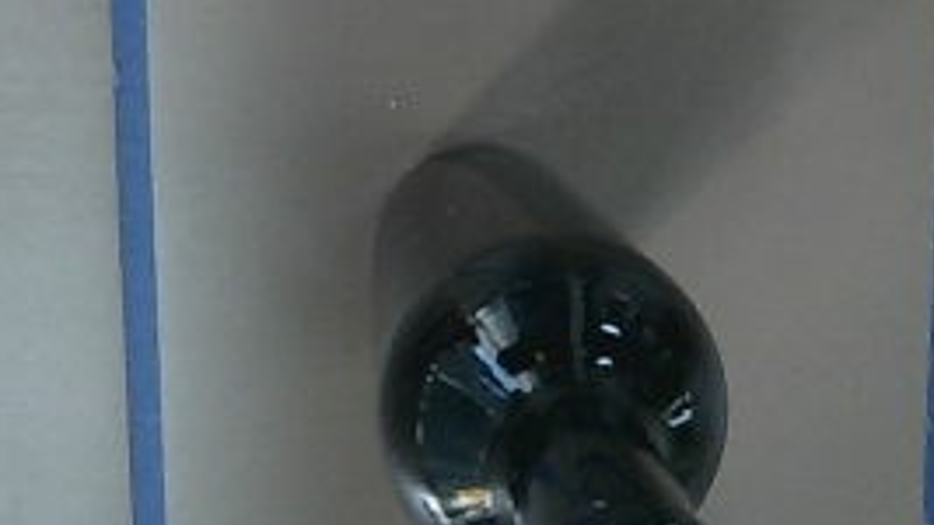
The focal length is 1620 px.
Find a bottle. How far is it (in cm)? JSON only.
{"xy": [554, 400], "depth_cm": 29.4}
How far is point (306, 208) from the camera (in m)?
0.44
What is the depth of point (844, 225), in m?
0.46
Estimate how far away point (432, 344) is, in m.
0.31
